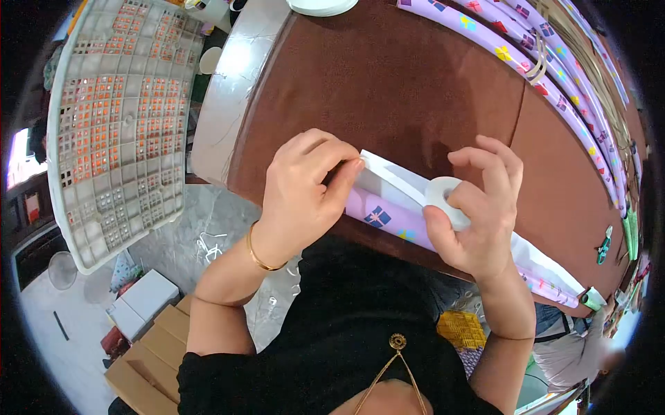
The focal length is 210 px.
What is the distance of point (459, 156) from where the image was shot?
16.1cm

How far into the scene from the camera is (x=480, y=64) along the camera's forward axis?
16.4 cm

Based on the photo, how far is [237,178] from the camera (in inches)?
9.58

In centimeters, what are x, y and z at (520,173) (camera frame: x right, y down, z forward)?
(16.3, -2.9, 12.7)

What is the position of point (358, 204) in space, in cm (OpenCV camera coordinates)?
(2.5, -0.2, 20.8)

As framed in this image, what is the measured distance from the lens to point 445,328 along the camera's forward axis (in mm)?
972

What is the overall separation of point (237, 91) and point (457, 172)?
0.27 m

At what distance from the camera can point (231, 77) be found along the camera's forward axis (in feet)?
0.67

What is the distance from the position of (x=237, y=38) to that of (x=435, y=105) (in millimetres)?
257

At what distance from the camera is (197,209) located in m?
1.18

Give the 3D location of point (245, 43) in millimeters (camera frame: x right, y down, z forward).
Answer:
(-107, -204, 189)

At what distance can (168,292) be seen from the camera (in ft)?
4.61

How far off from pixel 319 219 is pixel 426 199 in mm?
99

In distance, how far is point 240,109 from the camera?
0.21m

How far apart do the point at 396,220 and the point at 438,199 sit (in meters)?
0.05

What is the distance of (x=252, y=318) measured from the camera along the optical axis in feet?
4.36
